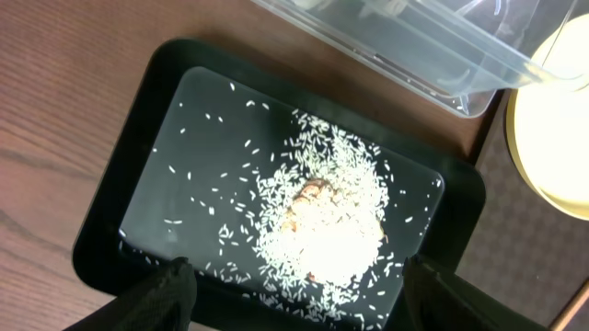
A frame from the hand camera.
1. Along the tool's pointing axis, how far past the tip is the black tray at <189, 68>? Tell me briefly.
It's 175mm.
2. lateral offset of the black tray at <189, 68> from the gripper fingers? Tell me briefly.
Maybe 85mm left.
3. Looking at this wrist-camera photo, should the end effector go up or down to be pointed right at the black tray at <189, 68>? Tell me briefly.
In the picture, up.
